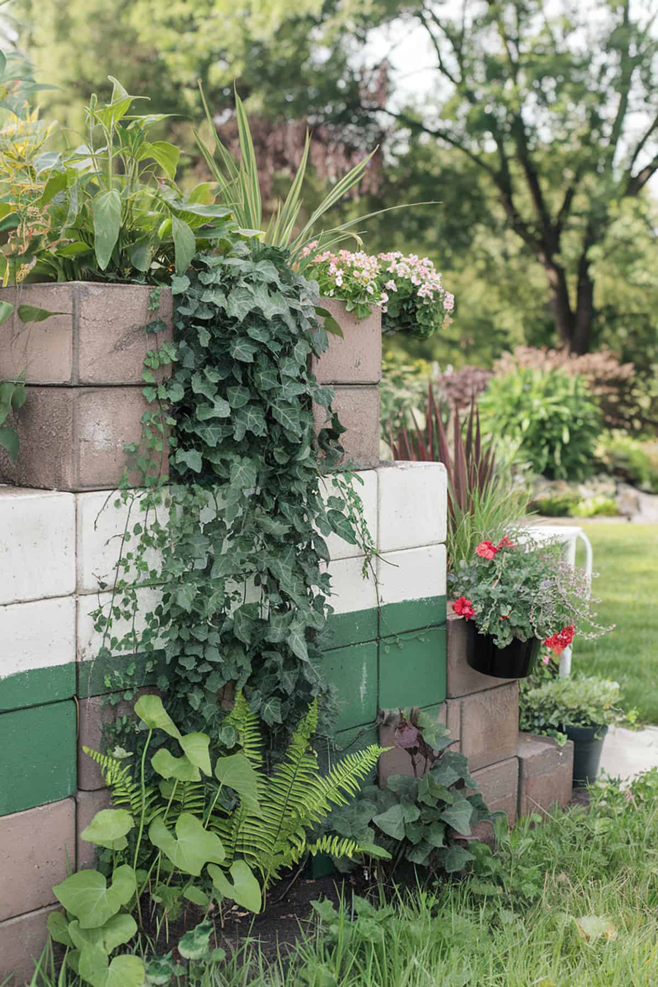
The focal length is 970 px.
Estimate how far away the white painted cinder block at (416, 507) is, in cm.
273.2
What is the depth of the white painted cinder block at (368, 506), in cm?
258.6
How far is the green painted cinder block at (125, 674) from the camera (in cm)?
209.6
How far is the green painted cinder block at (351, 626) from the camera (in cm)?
257.6
